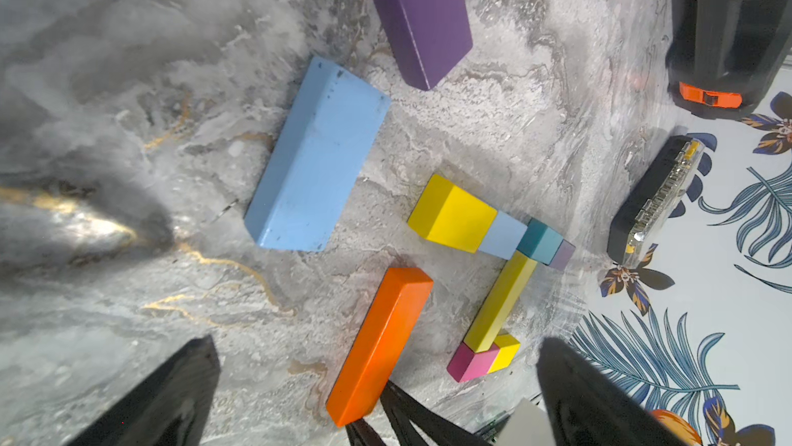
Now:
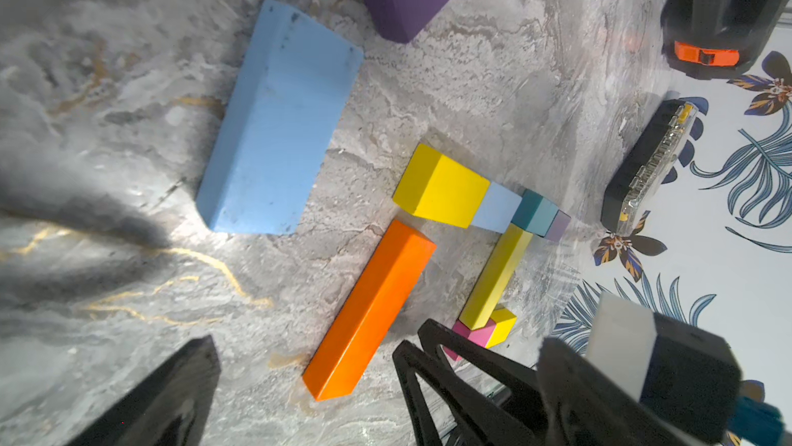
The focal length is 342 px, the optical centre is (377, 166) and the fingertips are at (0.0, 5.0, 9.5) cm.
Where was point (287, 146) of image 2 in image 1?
[324, 177]
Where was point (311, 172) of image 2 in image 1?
[342, 199]
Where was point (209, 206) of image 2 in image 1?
[257, 225]
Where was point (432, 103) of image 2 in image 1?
[446, 138]
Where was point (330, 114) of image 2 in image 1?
[361, 151]
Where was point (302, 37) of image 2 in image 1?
[344, 89]
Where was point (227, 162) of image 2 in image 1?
[275, 189]
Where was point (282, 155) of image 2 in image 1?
[319, 184]
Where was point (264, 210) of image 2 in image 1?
[301, 230]
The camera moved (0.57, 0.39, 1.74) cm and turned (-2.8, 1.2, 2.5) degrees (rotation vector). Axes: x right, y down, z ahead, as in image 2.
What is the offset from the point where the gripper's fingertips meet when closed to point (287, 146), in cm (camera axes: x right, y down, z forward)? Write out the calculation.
Match in image 1: (324, 177)
Lens distortion: small
Without the rotation = (324, 177) rotated by (2.8, -1.2, -2.5) degrees = (317, 163)
Disparity in x = 317 - 287 = 30 px
Pixels from centre = 317 - 377 = -60 px
Depth = (focal length × move right - pixels from centre × move ahead) / disparity = (342 × 0.57 - (-60) × 1.74) / 30 = (194.94 - (-104.4)) / 30 = 299.34 / 30 = 10.0 cm
Right of the camera = (x - centre x) × depth / focal length = (287 - 377) × 10.0 / 342 = -2.6 cm
Down from the camera = (y - centre y) × depth / focal length = (146 - 166) × 10.0 / 342 = -0.6 cm
Offset = (right, down, depth) - fingertips = (-2.6, -0.6, 10.0) - (0.0, 5.0, 9.5) = (-2.6, -5.6, 0.5) cm
Between the fingers? no
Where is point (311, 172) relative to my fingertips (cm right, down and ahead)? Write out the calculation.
Match in image 1: (342, 199)
Lens distortion: small
Without the rotation = (342, 199) rotated by (2.8, -1.2, -2.5) degrees = (336, 184)
Disparity in x = 336 - 311 = 25 px
Pixels from centre = 336 - 377 = -41 px
Depth = (focal length × move right - pixels from centre × move ahead) / disparity = (342 × 0.57 - (-41) × 1.74) / 25 = (194.94 - (-71.34)) / 25 = 266.28 / 25 = 10.7 cm
Right of the camera = (x - centre x) × depth / focal length = (311 - 377) × 10.7 / 342 = -2.1 cm
Down from the camera = (y - centre y) × depth / focal length = (172 - 166) × 10.7 / 342 = 0.2 cm
Offset = (right, down, depth) - fingertips = (-2.1, 0.2, 10.7) - (0.0, 5.0, 9.5) = (-2.1, -4.8, 1.2) cm
Between the fingers? no
